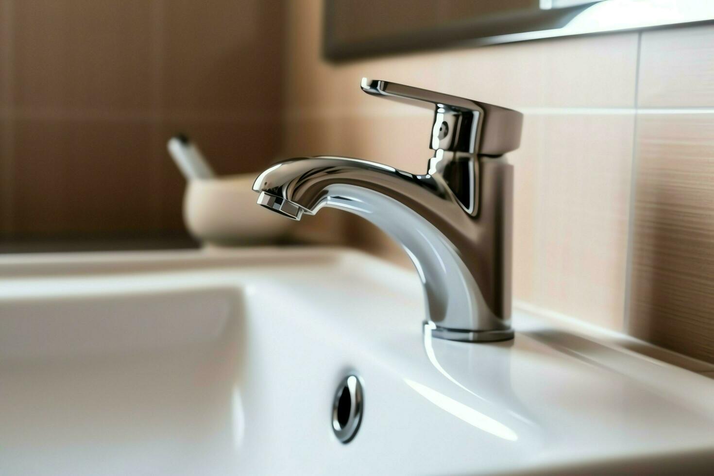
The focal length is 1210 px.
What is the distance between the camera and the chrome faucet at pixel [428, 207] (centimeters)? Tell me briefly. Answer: Around 64.6 cm.
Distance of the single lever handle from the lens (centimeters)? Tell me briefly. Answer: Somewhere near 64.3 cm.
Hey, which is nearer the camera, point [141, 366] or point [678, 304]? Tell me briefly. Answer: Closer: point [678, 304]
